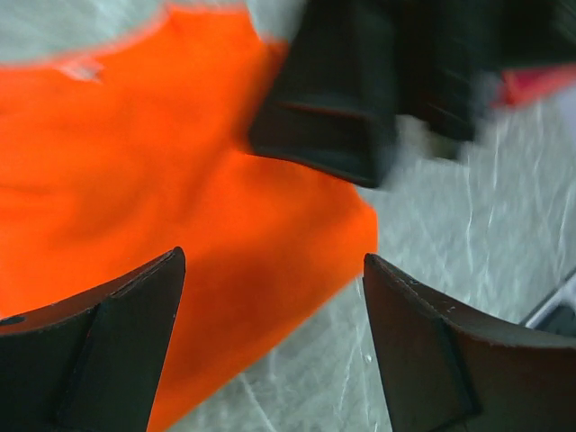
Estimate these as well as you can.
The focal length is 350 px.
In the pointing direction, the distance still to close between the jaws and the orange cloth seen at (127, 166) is 0.067m.
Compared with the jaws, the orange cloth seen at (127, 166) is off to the left.
